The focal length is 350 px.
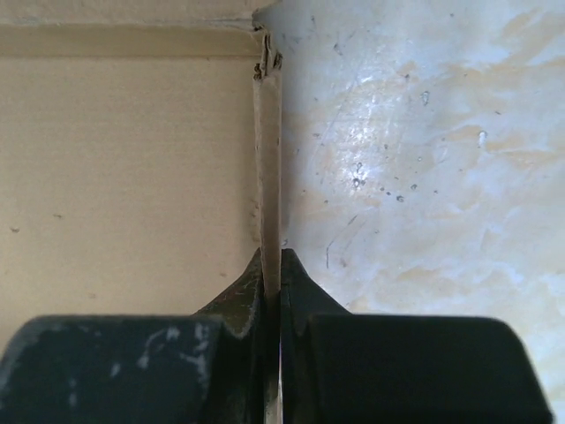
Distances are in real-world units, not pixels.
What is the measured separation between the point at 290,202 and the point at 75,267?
10.6 centimetres

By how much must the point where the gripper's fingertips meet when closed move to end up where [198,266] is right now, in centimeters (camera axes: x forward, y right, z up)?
(1.3, -3.6, -0.4)

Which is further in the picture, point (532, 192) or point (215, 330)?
point (532, 192)

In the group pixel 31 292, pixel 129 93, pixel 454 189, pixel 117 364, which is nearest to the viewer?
pixel 117 364

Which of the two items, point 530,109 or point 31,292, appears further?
point 31,292

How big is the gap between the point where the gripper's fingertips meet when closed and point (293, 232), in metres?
0.017

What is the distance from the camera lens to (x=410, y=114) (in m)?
0.133

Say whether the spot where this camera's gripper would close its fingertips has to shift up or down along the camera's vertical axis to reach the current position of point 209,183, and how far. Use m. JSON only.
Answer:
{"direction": "up", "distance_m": 0.033}

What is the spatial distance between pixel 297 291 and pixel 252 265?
30mm

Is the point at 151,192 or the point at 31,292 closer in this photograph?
the point at 151,192

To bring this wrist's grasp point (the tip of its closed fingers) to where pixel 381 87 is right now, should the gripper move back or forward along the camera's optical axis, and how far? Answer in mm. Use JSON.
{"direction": "back", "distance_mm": 20}

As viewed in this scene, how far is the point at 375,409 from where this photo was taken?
2.9 centimetres

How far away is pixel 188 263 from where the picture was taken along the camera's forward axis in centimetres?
16.1

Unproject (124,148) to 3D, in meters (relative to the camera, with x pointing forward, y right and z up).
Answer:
(0.137, -0.063, 0.026)

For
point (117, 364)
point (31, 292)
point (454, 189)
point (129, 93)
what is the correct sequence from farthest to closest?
point (31, 292) > point (454, 189) > point (129, 93) > point (117, 364)

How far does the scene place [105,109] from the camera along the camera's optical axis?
0.426ft

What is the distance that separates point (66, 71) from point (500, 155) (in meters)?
0.171

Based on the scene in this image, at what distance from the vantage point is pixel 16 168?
0.461ft

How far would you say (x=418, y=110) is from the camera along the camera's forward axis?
13.2 cm

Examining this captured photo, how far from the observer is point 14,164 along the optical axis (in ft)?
0.459

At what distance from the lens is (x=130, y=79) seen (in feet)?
0.410

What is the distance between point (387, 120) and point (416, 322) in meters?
0.114

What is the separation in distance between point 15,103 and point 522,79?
0.190 metres

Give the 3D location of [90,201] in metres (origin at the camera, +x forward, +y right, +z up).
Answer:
(0.147, -0.082, 0.006)

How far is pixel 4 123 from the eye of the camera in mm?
132

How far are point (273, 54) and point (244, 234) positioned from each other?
75 millimetres

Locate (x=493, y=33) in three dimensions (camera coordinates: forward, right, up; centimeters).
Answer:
(12.0, 7.4, 6.4)
